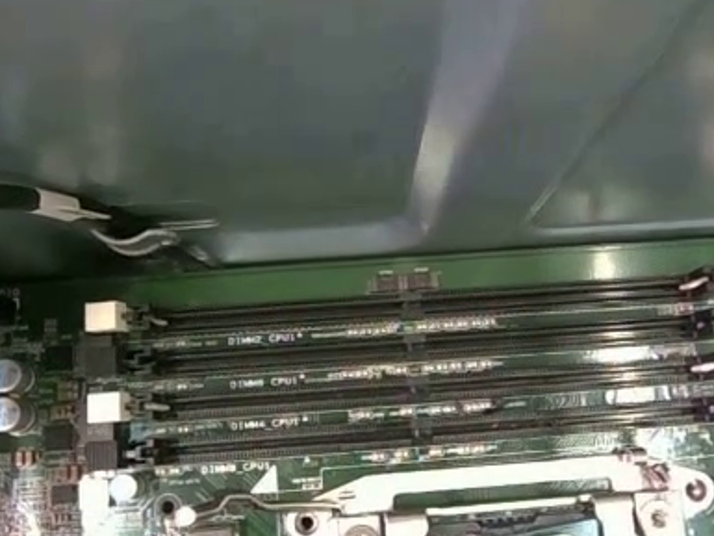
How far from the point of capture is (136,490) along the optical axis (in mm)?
165

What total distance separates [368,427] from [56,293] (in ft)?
0.273

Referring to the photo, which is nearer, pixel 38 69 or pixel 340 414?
pixel 38 69

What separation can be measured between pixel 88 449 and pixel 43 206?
54 mm

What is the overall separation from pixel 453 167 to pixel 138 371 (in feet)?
0.279

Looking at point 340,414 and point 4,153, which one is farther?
point 340,414

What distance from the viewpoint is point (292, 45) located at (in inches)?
3.79

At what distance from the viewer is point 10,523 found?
170 mm

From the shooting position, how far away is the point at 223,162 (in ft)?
0.436

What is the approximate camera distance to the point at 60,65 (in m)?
0.099

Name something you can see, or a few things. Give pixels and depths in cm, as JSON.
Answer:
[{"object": "case wall", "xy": [347, 41], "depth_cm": 9.6}]

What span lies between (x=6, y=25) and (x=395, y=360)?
0.376 feet

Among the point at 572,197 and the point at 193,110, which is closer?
the point at 193,110

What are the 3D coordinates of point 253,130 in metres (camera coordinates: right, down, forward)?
(-0.017, -0.022, 0.120)

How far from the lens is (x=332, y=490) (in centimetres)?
17.2

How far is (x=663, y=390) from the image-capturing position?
0.176 meters

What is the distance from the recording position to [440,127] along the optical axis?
120 mm

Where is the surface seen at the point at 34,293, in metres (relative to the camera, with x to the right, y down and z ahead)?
(-0.079, 0.006, 0.182)
